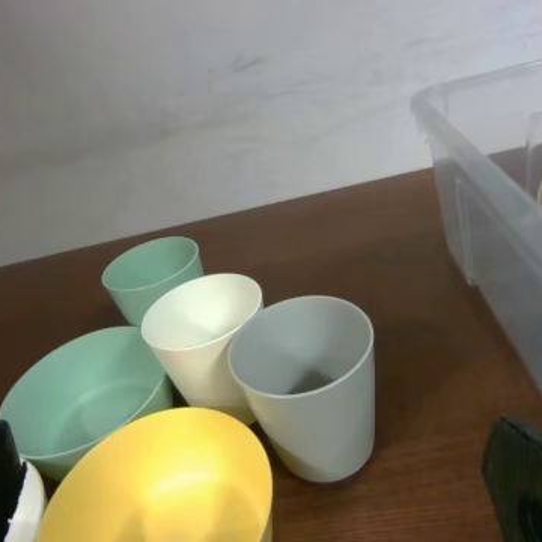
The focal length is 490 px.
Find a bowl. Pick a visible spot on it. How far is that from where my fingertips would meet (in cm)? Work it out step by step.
Where the fingertips would meet: pixel (252, 444), depth ~ 9.5 cm
Bowl: pixel (170, 482), depth ~ 29.1 cm
Ahead = object depth - fingertip depth = 29.1 - 9.5 = 19.6 cm
Right of the fingertips ~ -5.1 cm
Down from the fingertips ~ 9.2 cm
Total distance = sqrt(ahead**2 + right**2 + down**2) = sqrt(19.6**2 + (-5.1)**2 + 9.2**2) = 22.2 cm
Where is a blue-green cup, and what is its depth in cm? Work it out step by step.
Position in the image: (160, 264)
Edges: (114, 302), (192, 240)
Apparent size = sqrt((192 - 114)**2 + (302 - 240)**2) = 100 px
Real size ~ 7.8 cm
Distance = focal length * real size / apparent size = 490 * 7.8 / 100 = 38.2 cm
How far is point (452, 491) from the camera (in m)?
0.25
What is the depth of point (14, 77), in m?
0.56
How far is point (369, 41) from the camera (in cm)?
52.7
